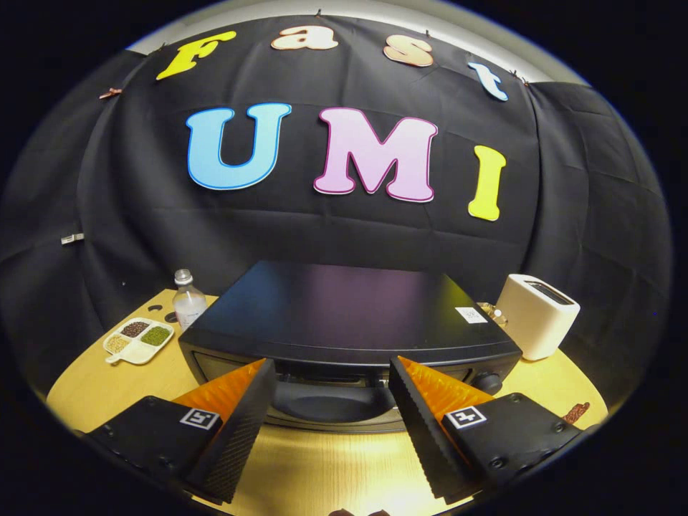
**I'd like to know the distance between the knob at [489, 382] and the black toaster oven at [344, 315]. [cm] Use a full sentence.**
From the knob at [489, 382] to the black toaster oven at [344, 315] it is 17.1 centimeters.

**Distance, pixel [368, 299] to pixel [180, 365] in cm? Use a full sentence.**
Taking depth into account, pixel [368, 299] and pixel [180, 365] are 36.3 centimeters apart.

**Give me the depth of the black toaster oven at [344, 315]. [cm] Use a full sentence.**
Relative to the camera, the black toaster oven at [344, 315] sits at a depth of 22.5 centimeters.

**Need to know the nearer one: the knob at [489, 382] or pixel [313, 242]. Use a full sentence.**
In the depth comparison of the knob at [489, 382] and pixel [313, 242], the closer one is the knob at [489, 382].

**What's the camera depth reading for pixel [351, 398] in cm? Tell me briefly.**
The scene depth at pixel [351, 398] is 13.4 centimeters.

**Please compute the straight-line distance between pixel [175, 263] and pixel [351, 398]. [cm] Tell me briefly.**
The Euclidean distance from pixel [175, 263] to pixel [351, 398] measures 71.8 centimeters.

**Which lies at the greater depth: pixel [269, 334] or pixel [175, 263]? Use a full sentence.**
Between pixel [269, 334] and pixel [175, 263], the one lying at greater depth is pixel [175, 263].

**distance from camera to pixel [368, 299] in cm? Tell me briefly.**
The z-distance from the camera to pixel [368, 299] is 26.3 centimeters.

